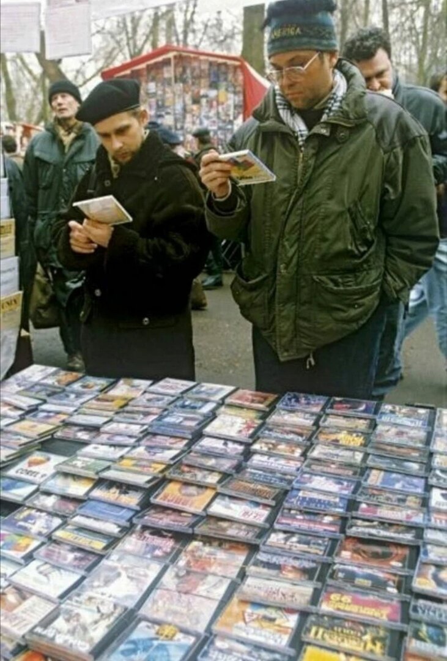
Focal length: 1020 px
Input: Looking at this photo, is the eyeglasses farther from the camera than the spot at (276, 499)? Answer in JSON.
Output: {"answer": true}
Input: How far is the trousers near (325, 363) from where the picture was taken (meters)? Answer in JSON.
Output: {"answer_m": 2.95}
Input: In this picture, how far from the camera is the cd case in hand near (104, 210) (meters)? Answer in JSON.
Output: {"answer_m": 2.79}
Input: How far is the checkered scarf from where the picture was taken (meters)? Answer in JSON.
Output: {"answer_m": 2.80}
